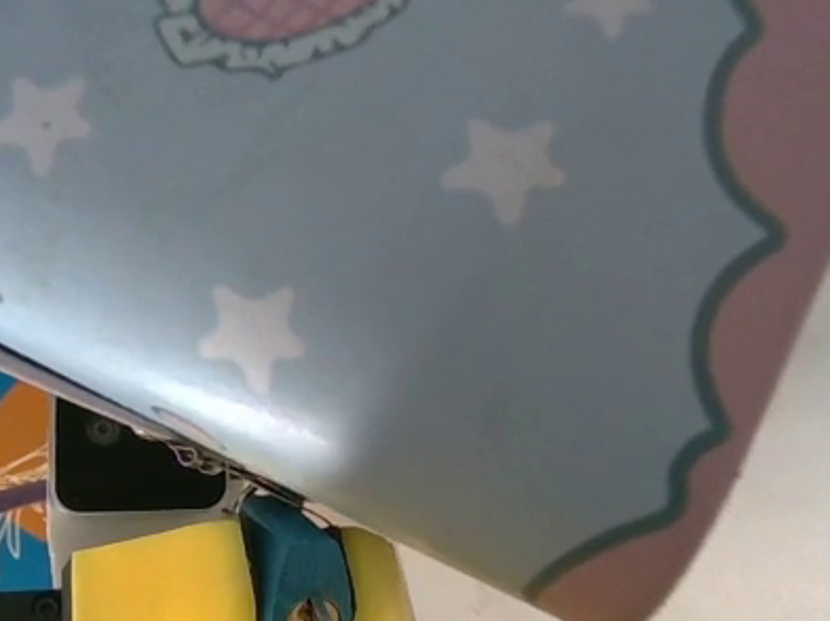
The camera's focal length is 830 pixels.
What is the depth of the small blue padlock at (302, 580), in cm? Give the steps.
Actual size ≈ 1.3 cm
Opposite edges: (253, 587), (352, 575)
Apparent size = sqrt((352 - 253)^2 + (587 - 575)^2) = 100 px
Distance from the camera = focal length * actual size / apparent size = 830 * 1.3 / 100 = 10.8 cm
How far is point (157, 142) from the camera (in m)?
0.060
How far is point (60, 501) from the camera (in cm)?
18.9
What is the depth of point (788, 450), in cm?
21.0
